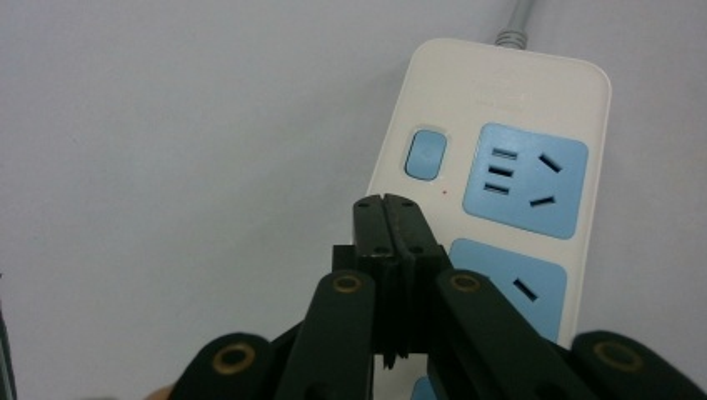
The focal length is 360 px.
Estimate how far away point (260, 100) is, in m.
0.179
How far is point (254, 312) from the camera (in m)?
0.148
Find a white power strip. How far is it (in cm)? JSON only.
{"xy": [492, 150], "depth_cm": 12.2}
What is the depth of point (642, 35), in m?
0.161
